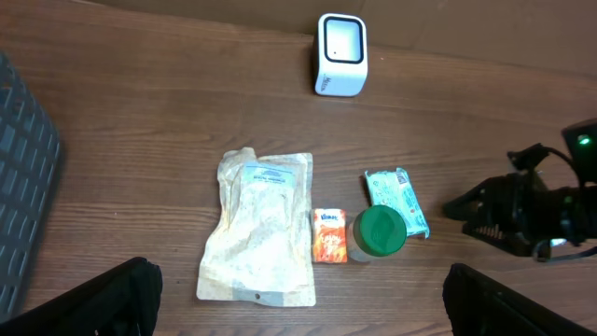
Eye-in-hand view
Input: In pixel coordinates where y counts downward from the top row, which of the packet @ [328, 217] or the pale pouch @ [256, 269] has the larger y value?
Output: the pale pouch
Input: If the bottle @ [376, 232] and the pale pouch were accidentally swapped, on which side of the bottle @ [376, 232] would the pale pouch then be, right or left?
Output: right
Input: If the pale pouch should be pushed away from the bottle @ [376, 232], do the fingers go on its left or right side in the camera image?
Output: right
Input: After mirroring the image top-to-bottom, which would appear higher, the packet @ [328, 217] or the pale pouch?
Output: the pale pouch
